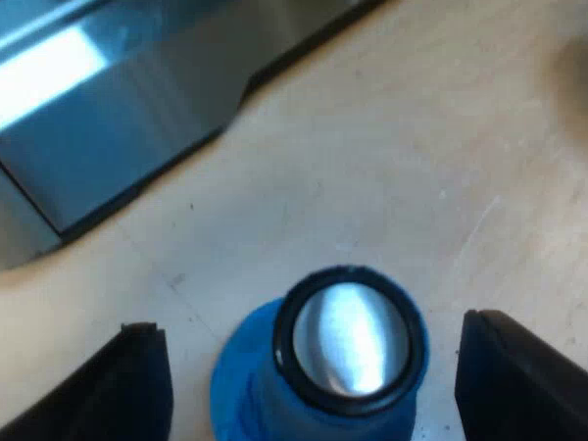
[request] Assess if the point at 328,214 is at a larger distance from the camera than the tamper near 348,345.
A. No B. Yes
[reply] B
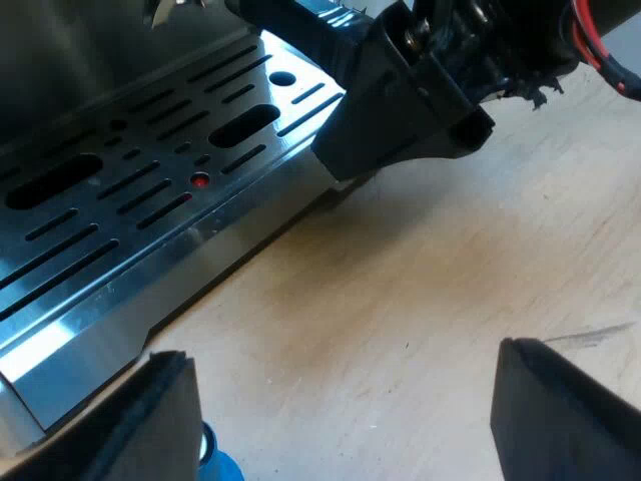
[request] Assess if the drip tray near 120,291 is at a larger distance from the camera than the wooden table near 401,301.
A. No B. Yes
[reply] A
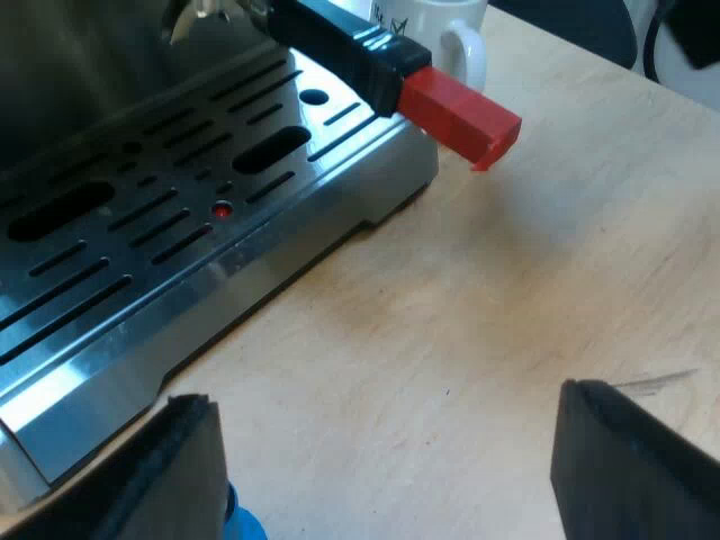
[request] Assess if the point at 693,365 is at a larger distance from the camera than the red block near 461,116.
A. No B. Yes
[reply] B
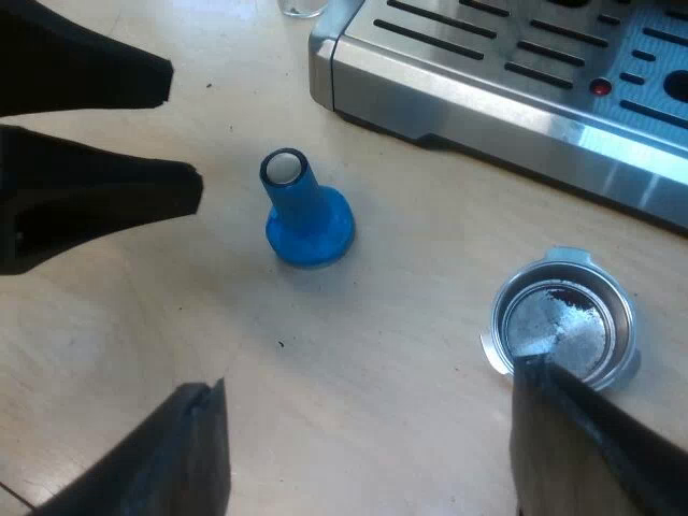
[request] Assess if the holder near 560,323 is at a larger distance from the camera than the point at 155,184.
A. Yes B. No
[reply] A
